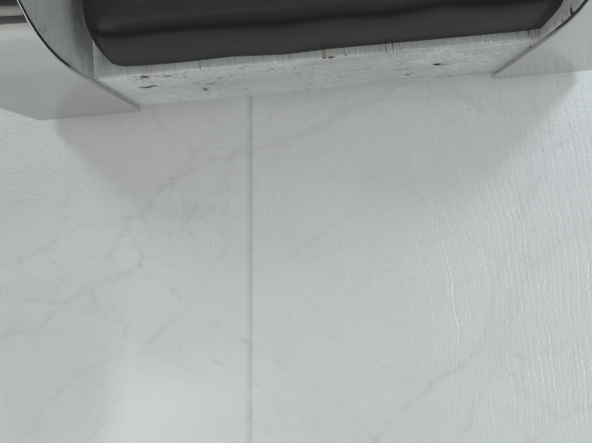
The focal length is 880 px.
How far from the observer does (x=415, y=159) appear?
1.33 metres

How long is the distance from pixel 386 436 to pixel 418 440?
48 millimetres

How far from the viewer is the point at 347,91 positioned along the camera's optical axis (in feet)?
4.35

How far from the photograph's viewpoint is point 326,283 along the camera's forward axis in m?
1.33

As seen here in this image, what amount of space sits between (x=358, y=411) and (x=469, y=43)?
1.97 feet

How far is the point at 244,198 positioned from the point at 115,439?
41 centimetres

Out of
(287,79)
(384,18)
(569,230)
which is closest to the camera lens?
(384,18)

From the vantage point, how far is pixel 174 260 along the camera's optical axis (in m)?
1.34

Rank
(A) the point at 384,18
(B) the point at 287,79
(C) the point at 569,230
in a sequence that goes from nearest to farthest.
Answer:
(A) the point at 384,18 < (B) the point at 287,79 < (C) the point at 569,230

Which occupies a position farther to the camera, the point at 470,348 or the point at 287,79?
the point at 470,348

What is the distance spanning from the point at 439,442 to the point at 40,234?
67 cm

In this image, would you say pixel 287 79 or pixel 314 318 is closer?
pixel 287 79

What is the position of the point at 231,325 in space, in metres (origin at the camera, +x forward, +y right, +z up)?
(1.34, -0.10, -0.16)

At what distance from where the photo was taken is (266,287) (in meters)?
1.34

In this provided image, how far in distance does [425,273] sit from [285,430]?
0.31 metres

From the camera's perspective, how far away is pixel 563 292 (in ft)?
4.36

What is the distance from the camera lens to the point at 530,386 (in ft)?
4.37

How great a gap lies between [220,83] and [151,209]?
28cm

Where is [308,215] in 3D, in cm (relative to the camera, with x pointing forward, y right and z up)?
(133, 2, 1)

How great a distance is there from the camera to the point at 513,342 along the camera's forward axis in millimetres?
1331

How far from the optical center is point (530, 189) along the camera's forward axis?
1.33 m

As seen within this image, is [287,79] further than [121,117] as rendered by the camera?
No

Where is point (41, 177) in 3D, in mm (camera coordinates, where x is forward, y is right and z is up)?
(1337, -384, 67)
